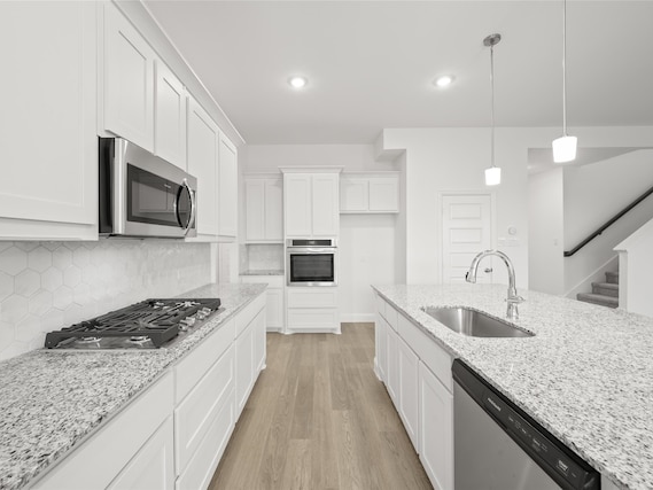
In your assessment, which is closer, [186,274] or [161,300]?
[161,300]

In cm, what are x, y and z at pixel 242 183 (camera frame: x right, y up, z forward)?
(-130, 95, 462)

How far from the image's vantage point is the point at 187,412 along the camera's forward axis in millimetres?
1260

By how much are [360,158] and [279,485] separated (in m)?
4.43

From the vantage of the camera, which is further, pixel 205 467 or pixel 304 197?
pixel 304 197

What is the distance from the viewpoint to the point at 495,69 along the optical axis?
2972 millimetres

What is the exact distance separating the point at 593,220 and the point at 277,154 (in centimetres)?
637

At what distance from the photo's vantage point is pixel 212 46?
247 cm

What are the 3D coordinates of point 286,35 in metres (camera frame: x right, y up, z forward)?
(-0.32, 1.63, 2.36)

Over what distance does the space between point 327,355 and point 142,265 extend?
2.36m

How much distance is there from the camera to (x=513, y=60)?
2825 mm

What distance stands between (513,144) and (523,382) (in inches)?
177

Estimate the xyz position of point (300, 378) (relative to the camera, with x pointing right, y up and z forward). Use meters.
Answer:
(-0.27, -1.31, 3.00)

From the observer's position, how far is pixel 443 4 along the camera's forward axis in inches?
83.2

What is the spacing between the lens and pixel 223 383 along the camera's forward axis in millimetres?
1736

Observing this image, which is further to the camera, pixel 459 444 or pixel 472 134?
pixel 472 134

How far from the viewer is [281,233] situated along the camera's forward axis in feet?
15.5

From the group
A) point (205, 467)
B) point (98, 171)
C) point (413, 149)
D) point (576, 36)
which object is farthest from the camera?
point (413, 149)

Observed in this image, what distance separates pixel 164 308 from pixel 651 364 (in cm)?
215

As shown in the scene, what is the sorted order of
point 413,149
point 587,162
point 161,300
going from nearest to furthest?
point 161,300
point 413,149
point 587,162

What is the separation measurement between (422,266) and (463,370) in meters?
3.35

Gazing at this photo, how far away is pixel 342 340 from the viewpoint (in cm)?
419

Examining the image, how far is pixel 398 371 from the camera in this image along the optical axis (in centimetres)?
212
